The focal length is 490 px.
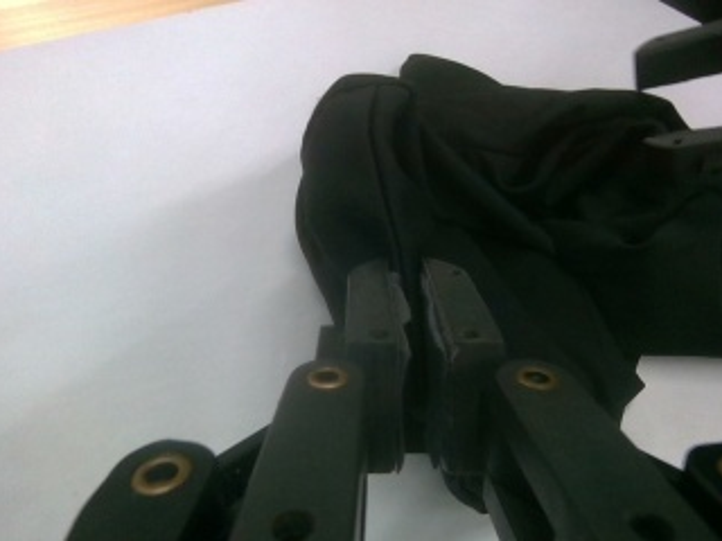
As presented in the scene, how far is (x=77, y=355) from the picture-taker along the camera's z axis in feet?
0.557

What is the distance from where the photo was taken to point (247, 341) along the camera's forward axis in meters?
0.184

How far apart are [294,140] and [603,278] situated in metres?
0.161

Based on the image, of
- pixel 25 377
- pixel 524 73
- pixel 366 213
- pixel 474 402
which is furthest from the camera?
pixel 524 73

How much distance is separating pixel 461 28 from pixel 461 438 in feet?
1.152

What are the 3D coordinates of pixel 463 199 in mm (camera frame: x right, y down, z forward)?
(42, -29, 199)

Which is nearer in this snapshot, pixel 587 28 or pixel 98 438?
pixel 98 438

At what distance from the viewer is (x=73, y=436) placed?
0.505ft

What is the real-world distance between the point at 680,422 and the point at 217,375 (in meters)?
0.183

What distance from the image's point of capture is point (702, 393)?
8.16 inches

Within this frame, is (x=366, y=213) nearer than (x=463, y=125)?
Yes

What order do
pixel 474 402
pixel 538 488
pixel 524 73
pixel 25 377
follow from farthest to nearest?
pixel 524 73 > pixel 25 377 > pixel 474 402 > pixel 538 488

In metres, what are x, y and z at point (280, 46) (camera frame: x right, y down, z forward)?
(-0.050, -0.141, 0.305)

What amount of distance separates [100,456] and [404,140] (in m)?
0.142

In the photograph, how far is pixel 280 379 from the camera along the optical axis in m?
0.177

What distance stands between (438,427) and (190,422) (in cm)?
10.9

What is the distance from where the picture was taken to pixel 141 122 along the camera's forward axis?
0.243 metres

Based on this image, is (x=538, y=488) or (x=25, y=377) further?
(x=25, y=377)

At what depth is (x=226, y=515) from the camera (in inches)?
2.42

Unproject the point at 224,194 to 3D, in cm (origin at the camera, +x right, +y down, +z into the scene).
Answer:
(-6.3, -3.5, 22.5)

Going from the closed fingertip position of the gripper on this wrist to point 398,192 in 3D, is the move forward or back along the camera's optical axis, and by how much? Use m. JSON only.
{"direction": "forward", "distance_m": 0.028}

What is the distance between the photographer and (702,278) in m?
0.194

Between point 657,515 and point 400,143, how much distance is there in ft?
0.441

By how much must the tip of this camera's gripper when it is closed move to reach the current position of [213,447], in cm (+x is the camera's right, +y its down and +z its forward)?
(-5.8, 5.2, 4.7)

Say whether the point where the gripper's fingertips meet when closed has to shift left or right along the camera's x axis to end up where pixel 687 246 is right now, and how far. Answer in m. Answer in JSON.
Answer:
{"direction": "right", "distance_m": 0.119}

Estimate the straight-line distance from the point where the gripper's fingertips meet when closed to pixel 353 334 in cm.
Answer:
3.1

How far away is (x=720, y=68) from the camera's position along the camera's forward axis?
22.7 centimetres
